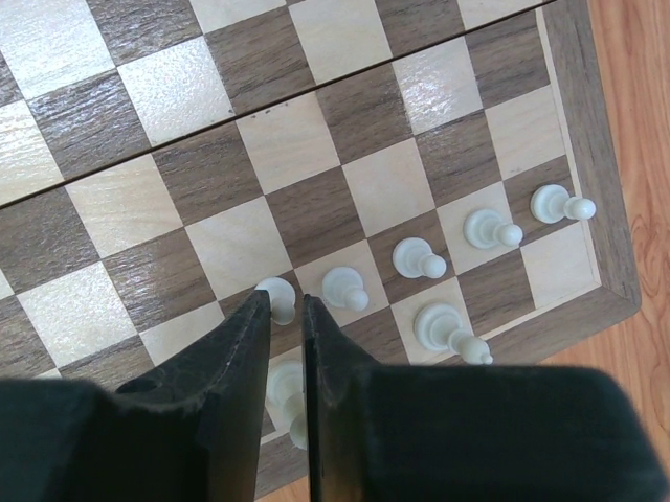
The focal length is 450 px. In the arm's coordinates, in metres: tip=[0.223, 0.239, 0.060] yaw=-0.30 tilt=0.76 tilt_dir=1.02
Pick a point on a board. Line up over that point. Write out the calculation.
Board: pixel (67, 288)
Where the gripper would land: (274, 288)
Gap right in the image ~ -0.072 m
Gap up in the image ~ 0.004 m
Image right, in the arm's axes = (cos(yaw), sin(yaw)) = (cos(-0.30), sin(-0.30)) = (0.955, -0.296)
Image up, in the arm's axes = (-sin(yaw), cos(yaw)) = (0.296, 0.955)
Move = gap right * image right + gap up * image up = -0.072 * (0.955, -0.296) + 0.004 * (0.296, 0.955) = (-0.068, 0.025) m
New position = tip + move = (0.223, 0.239) + (-0.068, 0.025) = (0.155, 0.264) m
Distance to move = sqrt((-0.068)**2 + 0.025**2) = 0.072 m
Lined up already (within 0.02 m)? 0.072 >= 0.02, so no
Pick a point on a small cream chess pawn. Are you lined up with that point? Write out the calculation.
Small cream chess pawn: pixel (555, 206)
Where the gripper would land: (274, 288)
Gap right in the image ~ 0.113 m
Gap up in the image ~ 0.029 m
Image right, in the arm's axes = (cos(yaw), sin(yaw)) = (cos(-0.30), sin(-0.30)) = (0.955, -0.296)
Image up, in the arm's axes = (-sin(yaw), cos(yaw)) = (0.296, 0.955)
Move = gap right * image right + gap up * image up = 0.113 * (0.955, -0.296) + 0.029 * (0.296, 0.955) = (0.116, -0.006) m
New position = tip + move = (0.223, 0.239) + (0.116, -0.006) = (0.339, 0.233) m
Distance to move = sqrt(0.116**2 + (-0.006)**2) = 0.116 m
Lined up (within 0.02 m)? 0.116 >= 0.02, so no
